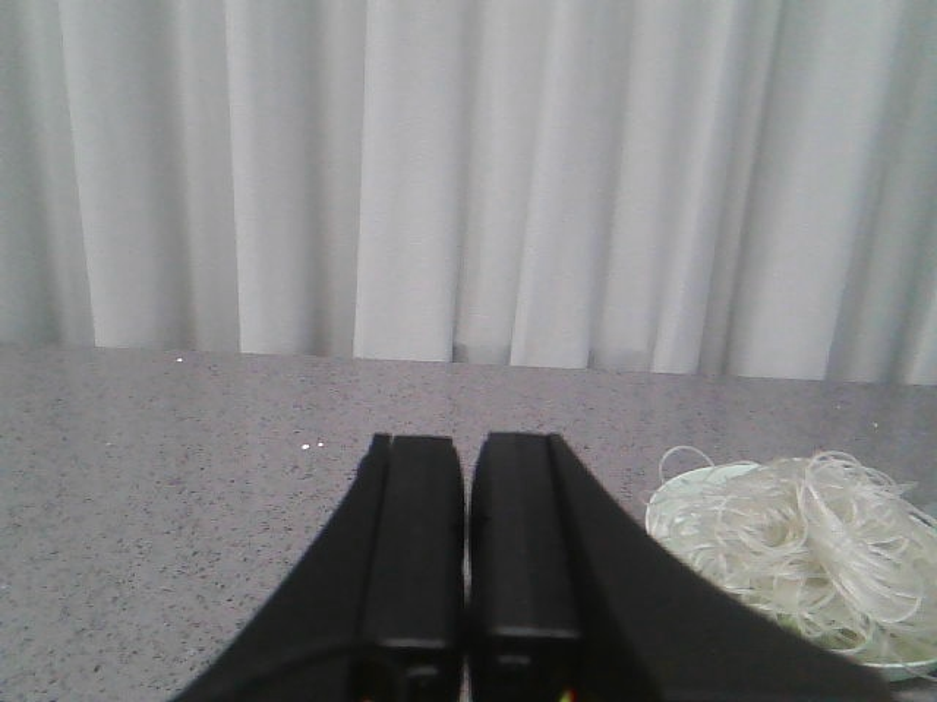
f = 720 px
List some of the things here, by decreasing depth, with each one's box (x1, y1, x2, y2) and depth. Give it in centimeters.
- pale green plate: [644, 464, 937, 682]; 50.1 cm
- white noodle bundle: [647, 452, 937, 664]; 36.6 cm

